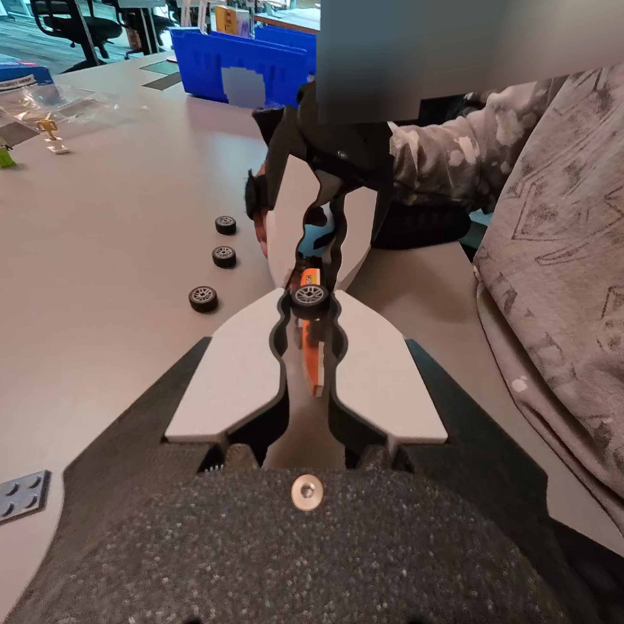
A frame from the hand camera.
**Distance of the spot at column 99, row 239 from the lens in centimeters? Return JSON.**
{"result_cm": 24.0}

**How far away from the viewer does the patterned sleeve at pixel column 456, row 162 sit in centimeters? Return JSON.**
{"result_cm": 28.9}

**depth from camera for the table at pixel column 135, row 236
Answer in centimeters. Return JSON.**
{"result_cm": 25.1}

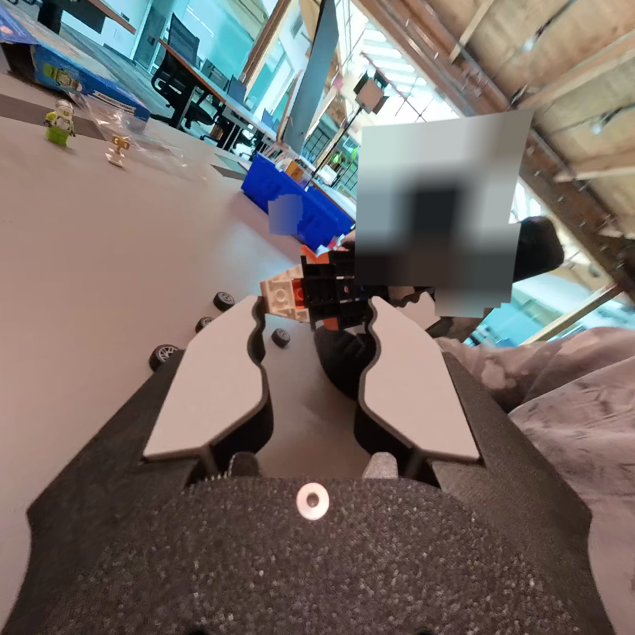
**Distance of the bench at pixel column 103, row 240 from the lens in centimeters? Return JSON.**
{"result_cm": 23.8}

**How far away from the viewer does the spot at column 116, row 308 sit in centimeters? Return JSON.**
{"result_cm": 19.6}

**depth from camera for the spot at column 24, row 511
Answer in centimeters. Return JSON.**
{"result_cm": 10.4}

